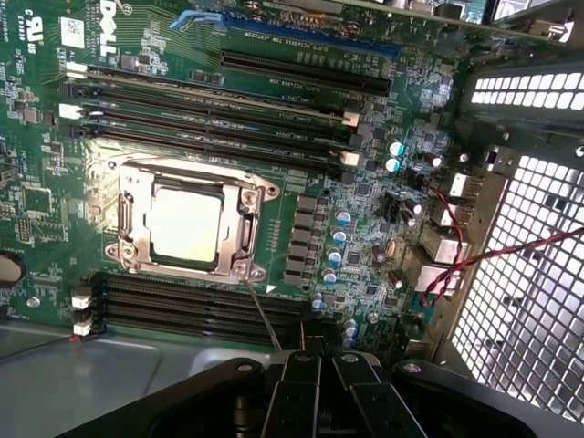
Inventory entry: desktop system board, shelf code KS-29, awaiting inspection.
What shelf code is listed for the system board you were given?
Shelf code KS-29
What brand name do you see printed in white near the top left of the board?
The white lettering reads DELL.
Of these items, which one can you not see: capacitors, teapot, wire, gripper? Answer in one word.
Teapot
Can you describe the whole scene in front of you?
I'm looking at a green circuit board inside a metal computer case, with a shiny processor held in a metal frame and long dark slots on either side of it. A perforated metal panel and a twisted red and black wire are on the right. My black gripper reaches in from the bottom.
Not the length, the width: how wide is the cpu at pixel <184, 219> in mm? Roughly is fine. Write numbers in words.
forty-two millimetres
